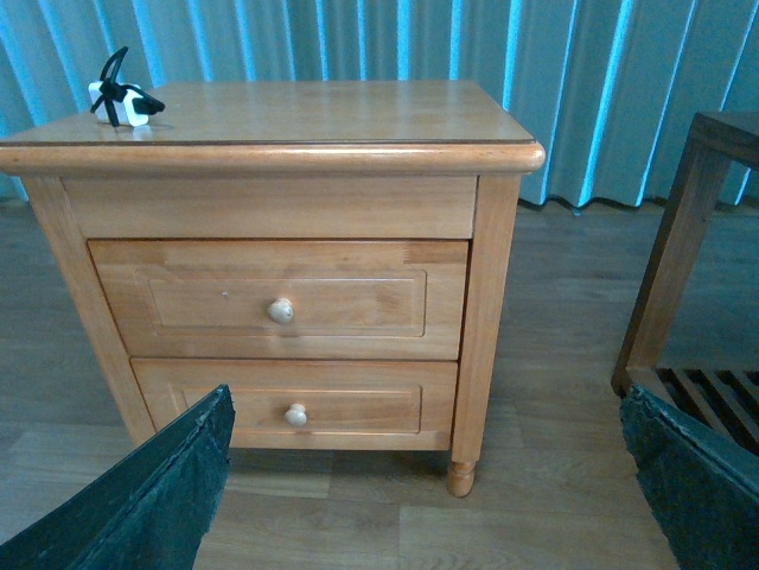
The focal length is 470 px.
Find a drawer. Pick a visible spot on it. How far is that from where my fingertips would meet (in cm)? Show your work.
Where the fingertips would meet: pixel (418, 396), depth ≈ 10.0 cm
Drawer: pixel (359, 404), depth ≈ 56.3 cm
Forward = object depth − fingertip depth = 56.3 − 10.0 = 46.3 cm
Right of the fingertips ≈ -3.3 cm
Down from the fingertips ≈ 11.3 cm
Total distance = √(forward² + right² + down²) = √(46.3² + (-3.3)² + 11.3²) = 47.8 cm
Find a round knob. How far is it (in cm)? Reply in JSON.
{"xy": [297, 416], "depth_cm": 55.3}
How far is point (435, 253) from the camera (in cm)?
45.5
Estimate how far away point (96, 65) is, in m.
1.388
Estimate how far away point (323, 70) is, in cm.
137.7
